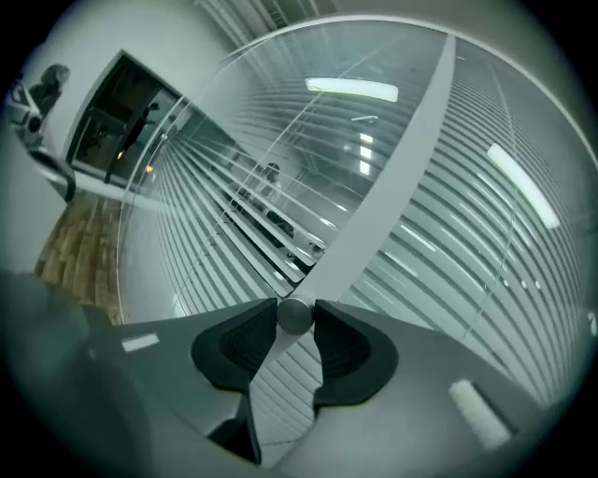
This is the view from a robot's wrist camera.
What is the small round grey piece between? The small round grey piece is between the two black gripper fingers.
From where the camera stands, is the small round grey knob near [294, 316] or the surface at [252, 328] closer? surface at [252, 328]
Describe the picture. A fisheye view shows a gripper with black fingers at a small round grey piece, in front of a large shiny, striped surface, with a dark doorway and wooden floor off to the left.
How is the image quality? Fisheye-distorted, slightly soft, with dark corners and bright reflections.
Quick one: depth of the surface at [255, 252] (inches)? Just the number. 7.0
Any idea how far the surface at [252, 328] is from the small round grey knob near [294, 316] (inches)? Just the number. 1.7
